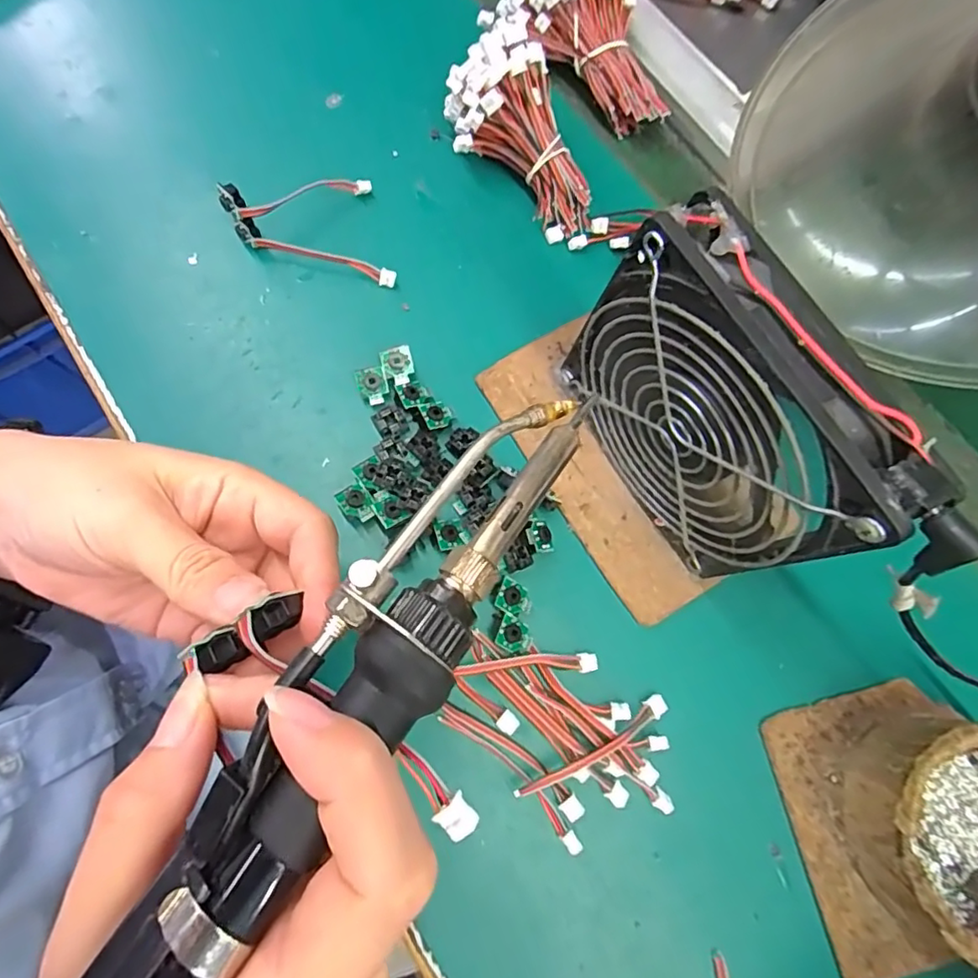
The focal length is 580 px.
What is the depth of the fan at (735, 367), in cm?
22.5
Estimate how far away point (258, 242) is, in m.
0.286
